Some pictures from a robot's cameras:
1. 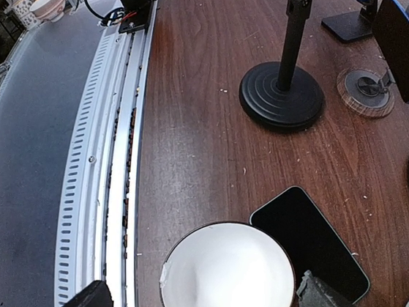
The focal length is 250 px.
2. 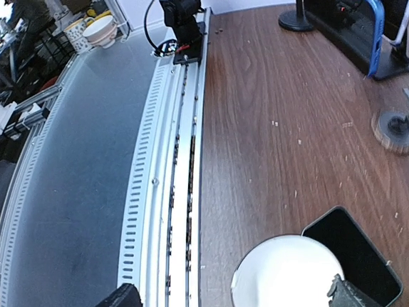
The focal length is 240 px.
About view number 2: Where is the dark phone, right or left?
right
